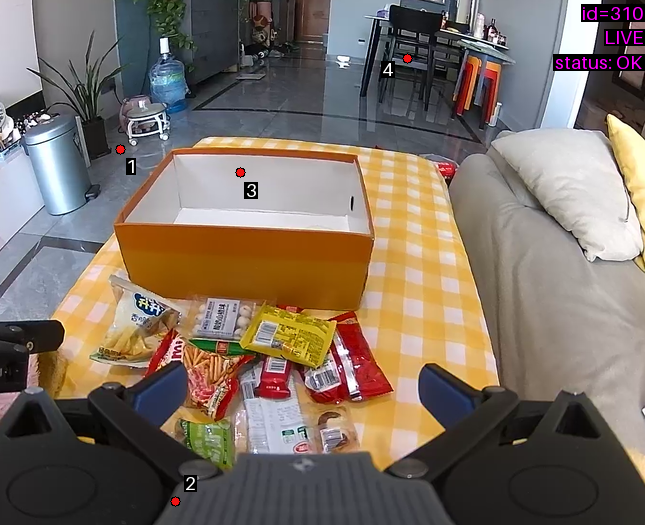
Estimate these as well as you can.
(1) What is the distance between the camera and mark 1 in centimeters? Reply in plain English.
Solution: The picture puts mark 1 at a depth of 178.2 centimetres.
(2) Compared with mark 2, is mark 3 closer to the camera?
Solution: No
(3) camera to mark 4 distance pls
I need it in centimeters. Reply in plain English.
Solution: The camera depth at mark 4 is 270.7 centimetres.
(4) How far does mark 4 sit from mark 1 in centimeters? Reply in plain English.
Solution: Going straight from mark 1 to mark 4 covers 239.1 centimetres.
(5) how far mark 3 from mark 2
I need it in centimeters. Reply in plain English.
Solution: The actual distance between mark 3 and mark 2 is close to 54.4 centimetres.
